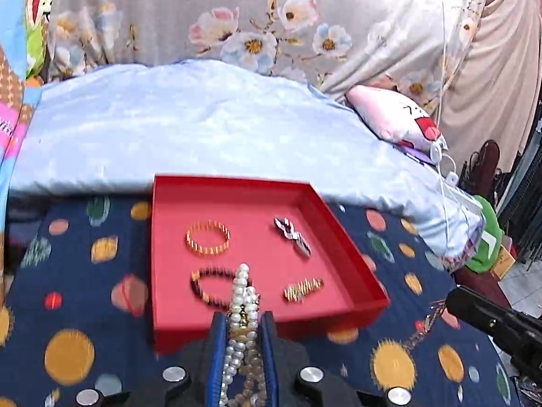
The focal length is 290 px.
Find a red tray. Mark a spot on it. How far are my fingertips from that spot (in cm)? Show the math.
Where the fingertips would meet: at (241, 319), depth ≈ 13.1 cm
Red tray: at (352, 298), depth ≈ 34.0 cm
Forward = object depth - fingertip depth = 34.0 - 13.1 = 20.9 cm
Right of the fingertips ≈ 14.0 cm
Down from the fingertips ≈ 3.3 cm
Total distance = √(forward² + right² + down²) = √(20.9² + 14.0² + 3.3²) = 25.4 cm
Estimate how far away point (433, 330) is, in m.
0.325
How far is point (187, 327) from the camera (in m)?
0.217
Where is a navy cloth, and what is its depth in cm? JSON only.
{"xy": [70, 286], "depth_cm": 27.4}
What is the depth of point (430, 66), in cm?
88.6
